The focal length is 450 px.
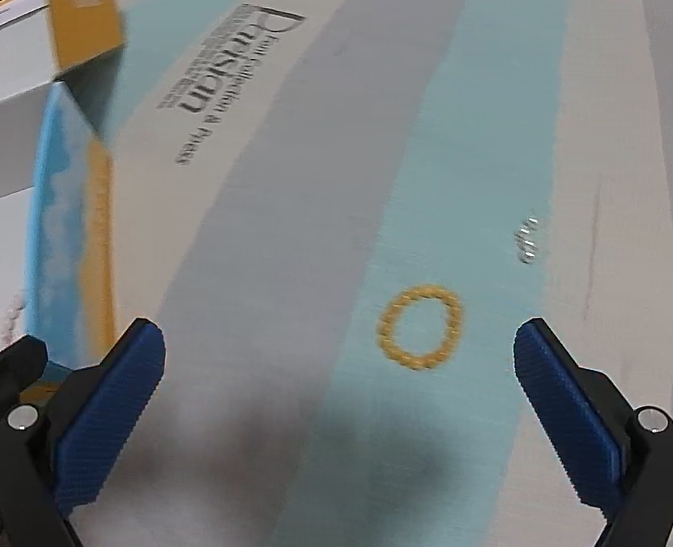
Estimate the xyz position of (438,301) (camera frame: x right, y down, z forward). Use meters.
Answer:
(0.080, 0.023, 0.342)

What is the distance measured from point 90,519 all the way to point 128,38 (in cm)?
55.6

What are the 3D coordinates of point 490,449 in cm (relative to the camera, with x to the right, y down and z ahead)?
(11.1, 13.3, 29.7)

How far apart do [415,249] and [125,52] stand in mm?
440

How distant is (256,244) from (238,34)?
29.3 centimetres

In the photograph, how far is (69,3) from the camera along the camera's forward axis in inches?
11.55

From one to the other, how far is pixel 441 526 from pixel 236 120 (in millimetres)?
406

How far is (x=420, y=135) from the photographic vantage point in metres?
0.408

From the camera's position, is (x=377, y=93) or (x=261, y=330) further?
(x=377, y=93)

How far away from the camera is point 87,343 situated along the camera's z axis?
284 mm

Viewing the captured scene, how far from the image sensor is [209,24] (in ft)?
1.606

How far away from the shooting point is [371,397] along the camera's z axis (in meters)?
0.317

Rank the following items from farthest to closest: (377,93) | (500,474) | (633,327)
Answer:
(377,93), (633,327), (500,474)

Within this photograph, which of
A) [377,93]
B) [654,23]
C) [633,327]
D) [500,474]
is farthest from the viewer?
[654,23]

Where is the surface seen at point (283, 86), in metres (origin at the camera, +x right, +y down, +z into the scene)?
(-0.057, -0.195, 0.438)

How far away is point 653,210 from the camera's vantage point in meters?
0.368

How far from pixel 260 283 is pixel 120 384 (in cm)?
26.2

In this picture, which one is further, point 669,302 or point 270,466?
point 669,302

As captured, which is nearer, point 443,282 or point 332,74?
point 443,282

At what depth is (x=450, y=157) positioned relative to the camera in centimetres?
39.6

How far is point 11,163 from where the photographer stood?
35.0 centimetres

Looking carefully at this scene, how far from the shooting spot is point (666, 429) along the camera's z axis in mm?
66

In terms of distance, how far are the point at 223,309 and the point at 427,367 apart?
0.532 ft
